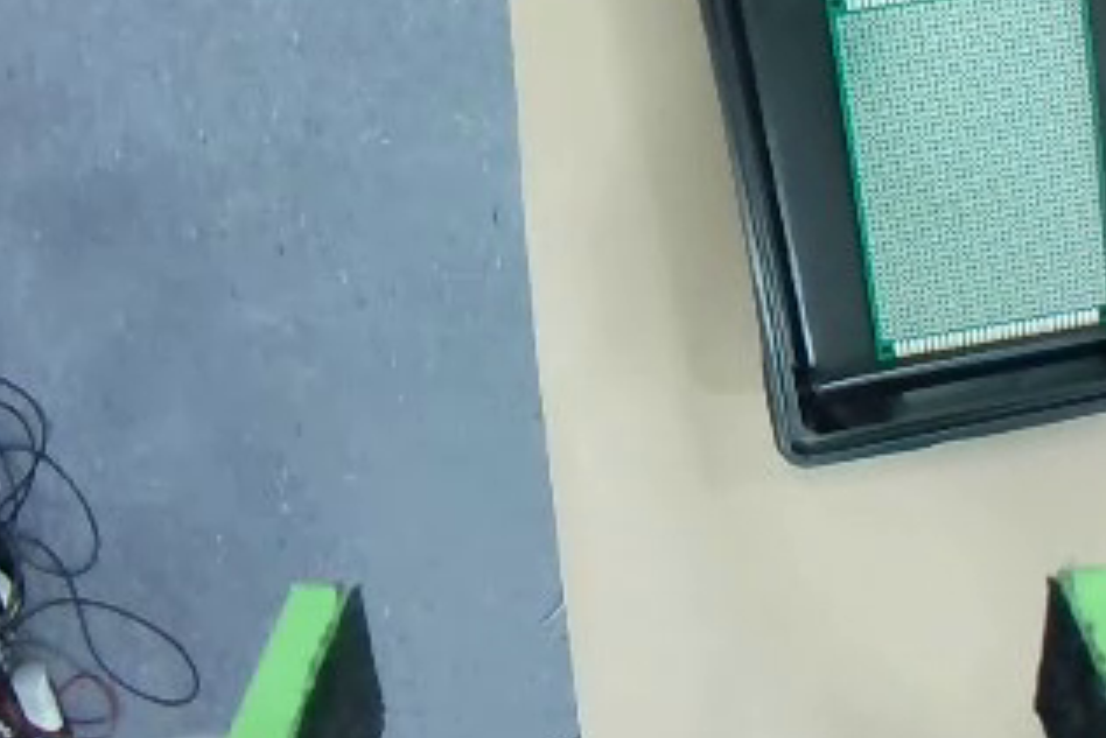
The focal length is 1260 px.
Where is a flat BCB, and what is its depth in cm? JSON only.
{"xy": [985, 159], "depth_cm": 38.6}
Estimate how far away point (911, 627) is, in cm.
43.6
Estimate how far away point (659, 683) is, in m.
0.445
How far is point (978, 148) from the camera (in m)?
0.385
